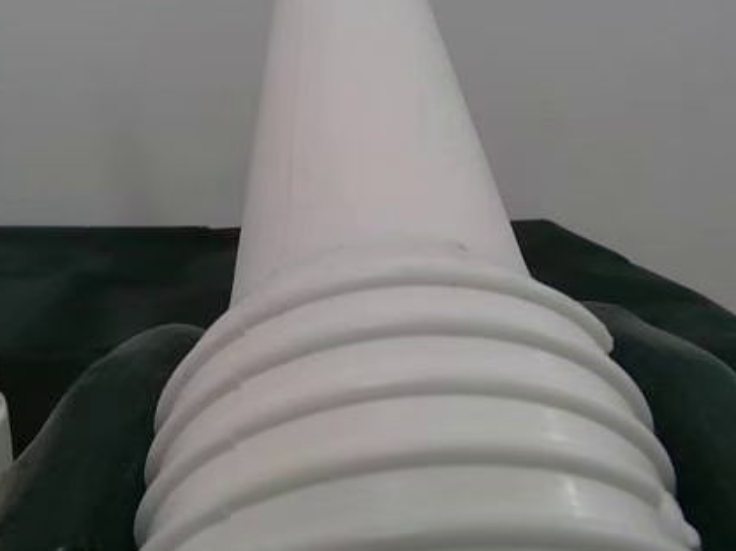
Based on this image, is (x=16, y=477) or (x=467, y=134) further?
(x=467, y=134)

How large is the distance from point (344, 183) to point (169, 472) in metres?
0.034

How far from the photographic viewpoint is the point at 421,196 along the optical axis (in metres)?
0.075

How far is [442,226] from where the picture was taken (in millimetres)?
74

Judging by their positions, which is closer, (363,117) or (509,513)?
(509,513)

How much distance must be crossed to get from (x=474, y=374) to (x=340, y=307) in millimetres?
13

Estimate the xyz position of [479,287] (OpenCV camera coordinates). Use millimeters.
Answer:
(10, 1, 65)

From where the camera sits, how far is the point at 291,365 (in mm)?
61

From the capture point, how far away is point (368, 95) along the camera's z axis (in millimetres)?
86

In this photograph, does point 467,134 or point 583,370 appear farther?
point 467,134

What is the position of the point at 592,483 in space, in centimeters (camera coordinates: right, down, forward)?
(1.9, 1.8, 6.3)

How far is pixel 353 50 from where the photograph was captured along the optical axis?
0.093m

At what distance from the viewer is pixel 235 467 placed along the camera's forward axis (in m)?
0.061

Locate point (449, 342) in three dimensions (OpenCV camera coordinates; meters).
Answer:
(0.007, 0.006, 0.062)

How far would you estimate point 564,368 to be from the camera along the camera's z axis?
0.210ft

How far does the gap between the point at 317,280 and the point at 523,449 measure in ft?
0.075

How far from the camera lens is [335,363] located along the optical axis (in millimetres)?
61

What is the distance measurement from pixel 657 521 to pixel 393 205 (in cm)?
3.8

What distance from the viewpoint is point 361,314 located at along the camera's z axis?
61mm

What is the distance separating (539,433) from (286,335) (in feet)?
0.077
